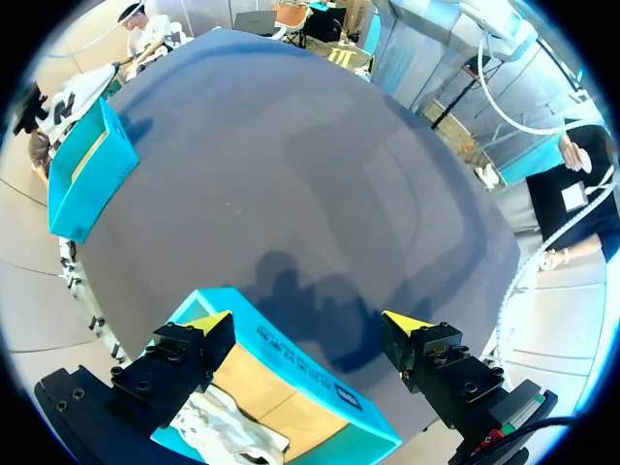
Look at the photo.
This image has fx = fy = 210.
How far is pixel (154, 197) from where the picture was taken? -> 35.1 cm
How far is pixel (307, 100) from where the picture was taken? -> 43.5 cm
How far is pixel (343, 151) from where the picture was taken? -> 40.7 cm
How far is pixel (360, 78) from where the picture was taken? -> 47.8 cm
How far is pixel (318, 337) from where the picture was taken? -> 32.6 cm
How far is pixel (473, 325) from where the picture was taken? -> 35.1 cm
